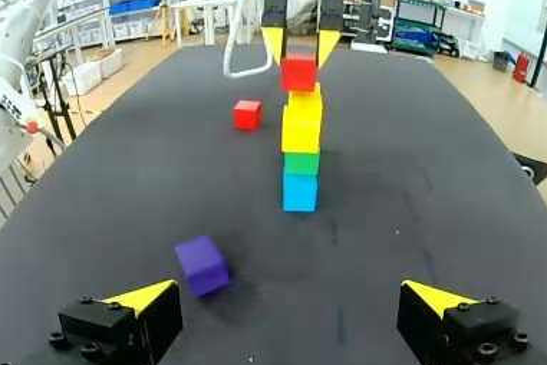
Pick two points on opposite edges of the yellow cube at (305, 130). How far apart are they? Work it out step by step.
True span ≈ 3.0 cm
Opposite edges: (283, 129), (321, 131)
Span in pixels = √((321 - 283)² + (131 - 129)²) = 38 px
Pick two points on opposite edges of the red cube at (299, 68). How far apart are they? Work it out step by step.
True span ≈ 3.4 cm
Opposite edges: (299, 53), (299, 91)
Span in pixels = 91 - 53 = 38 px
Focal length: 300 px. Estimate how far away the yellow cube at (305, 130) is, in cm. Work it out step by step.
Depth = focal length · true span / span in pixels = 300 · 3.0 / 38 = 23.7 cm
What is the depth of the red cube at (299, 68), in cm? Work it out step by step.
Depth = focal length · true span / span in pixels = 300 · 3.4 / 38 = 26.8 cm
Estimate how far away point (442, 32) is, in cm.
358.2
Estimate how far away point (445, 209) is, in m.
0.290
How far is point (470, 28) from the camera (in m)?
3.524
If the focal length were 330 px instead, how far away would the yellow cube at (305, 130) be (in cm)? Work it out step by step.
Depth = focal length · true span / span in pixels = 330 · 3.0 / 38 = 26.1 cm
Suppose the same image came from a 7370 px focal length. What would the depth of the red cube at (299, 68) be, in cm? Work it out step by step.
Depth = focal length · true span / span in pixels = 7370 · 3.4 / 38 = 659.4 cm
